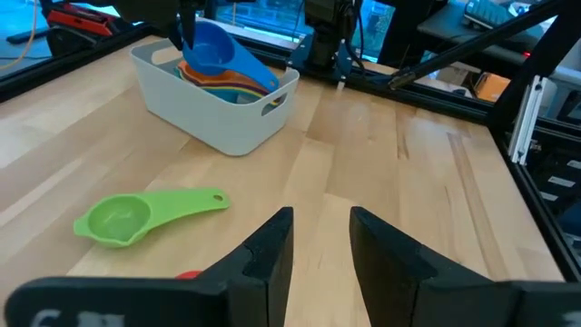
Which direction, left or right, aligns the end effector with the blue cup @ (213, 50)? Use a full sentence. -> For alignment with the blue cup @ (213, 50), the direction of travel is left.
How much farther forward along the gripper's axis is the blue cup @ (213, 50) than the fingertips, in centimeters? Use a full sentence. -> The approach-axis offset between the TCP and the blue cup @ (213, 50) is 31.7 cm.
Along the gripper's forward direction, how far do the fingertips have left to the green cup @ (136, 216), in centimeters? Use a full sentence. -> In the pointing direction, the distance still to close between the jaws and the green cup @ (136, 216) is 14.5 cm.
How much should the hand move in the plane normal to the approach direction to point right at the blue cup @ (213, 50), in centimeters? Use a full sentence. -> The in-plane displacement from the gripper axis to the blue cup @ (213, 50) amounts to 11.6 cm left and 6.7 cm up.
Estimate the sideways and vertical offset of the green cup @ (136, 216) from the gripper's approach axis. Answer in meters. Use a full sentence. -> To line the gripper up with the green cup @ (136, 216) in its own frame, it should move 0.158 m left and 0.082 m down.
